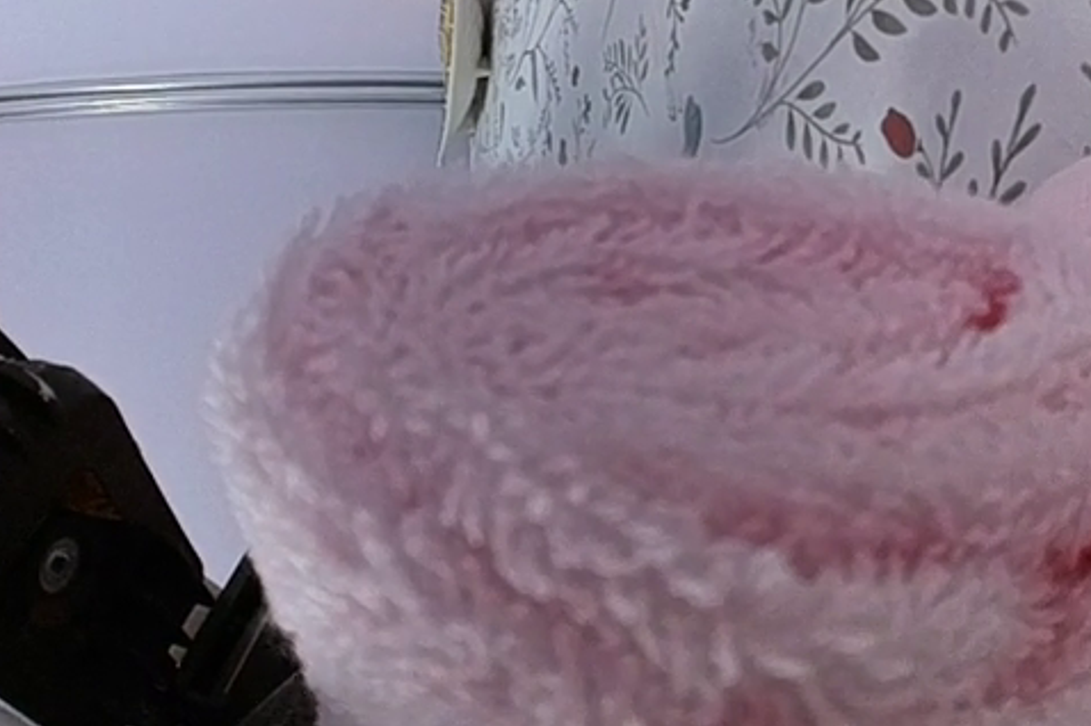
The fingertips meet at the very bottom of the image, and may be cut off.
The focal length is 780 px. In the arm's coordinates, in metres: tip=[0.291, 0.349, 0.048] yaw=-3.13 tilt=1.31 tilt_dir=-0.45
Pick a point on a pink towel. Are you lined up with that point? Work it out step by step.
Pink towel: at (697, 507)
Going straight down, the gripper lands at: (637, 694)
Error right in the picture: about 0.036 m
Error up in the picture: about 0.037 m
Picture right, in the arm's axes = (cos(yaw), sin(yaw)) = (cos(-3.13), sin(-3.13)) = (-1.000, -0.012)
Picture up, in the arm's axes = (-sin(yaw), cos(yaw)) = (0.012, -1.000)
Move = error right * picture right + error up * picture up = 0.036 * (-1.000, -0.012) + 0.037 * (0.012, -1.000) = (-0.036, -0.037) m
New position = tip + move = (0.291, 0.349) + (-0.036, -0.037) = (0.255, 0.312) m
Distance to move = sqrt((-0.036)^2 + (-0.037)^2) = 0.052 m
Lined up (within 0.02 m)? 0.052 >= 0.02, so no
